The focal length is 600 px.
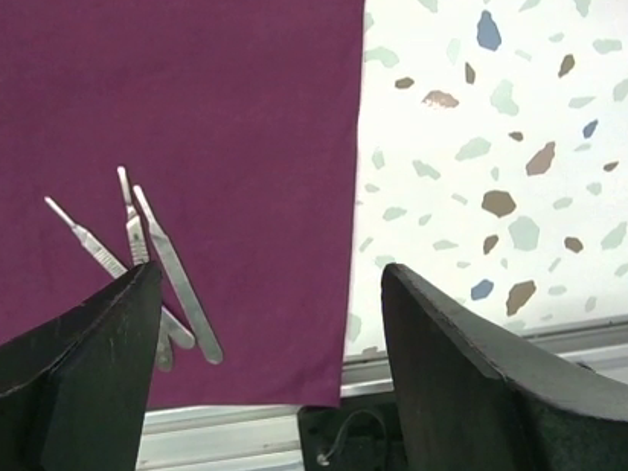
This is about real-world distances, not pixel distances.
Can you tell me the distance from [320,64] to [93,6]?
121 millimetres

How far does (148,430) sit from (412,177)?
0.782ft

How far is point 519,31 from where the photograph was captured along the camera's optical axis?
12.76 inches

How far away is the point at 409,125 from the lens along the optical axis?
1.109 feet

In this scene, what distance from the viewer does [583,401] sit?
0.222ft

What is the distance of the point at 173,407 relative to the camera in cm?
39.3

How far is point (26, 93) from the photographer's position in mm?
304

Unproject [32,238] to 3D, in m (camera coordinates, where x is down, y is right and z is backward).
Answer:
(0.002, -0.162, -0.336)

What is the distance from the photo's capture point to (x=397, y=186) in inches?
13.85

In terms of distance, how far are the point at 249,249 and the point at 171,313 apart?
0.064 meters

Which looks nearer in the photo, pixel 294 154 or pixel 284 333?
pixel 294 154

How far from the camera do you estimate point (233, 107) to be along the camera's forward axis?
320mm

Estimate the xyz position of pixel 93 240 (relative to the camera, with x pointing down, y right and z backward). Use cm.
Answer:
(0.3, -12.8, -34.0)

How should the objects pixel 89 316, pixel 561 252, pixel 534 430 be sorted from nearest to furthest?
pixel 534 430, pixel 89 316, pixel 561 252

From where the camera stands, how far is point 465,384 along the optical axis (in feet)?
0.285

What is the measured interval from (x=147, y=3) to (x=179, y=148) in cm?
7.7

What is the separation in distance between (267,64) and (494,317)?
21.7 cm

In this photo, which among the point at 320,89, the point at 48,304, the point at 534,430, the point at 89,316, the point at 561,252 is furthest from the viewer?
the point at 561,252

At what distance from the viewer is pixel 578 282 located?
39.2 cm

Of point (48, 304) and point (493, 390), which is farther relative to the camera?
point (48, 304)

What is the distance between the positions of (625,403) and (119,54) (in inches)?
11.56

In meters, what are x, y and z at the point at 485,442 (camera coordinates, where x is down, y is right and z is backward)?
(0.027, 0.022, -0.080)
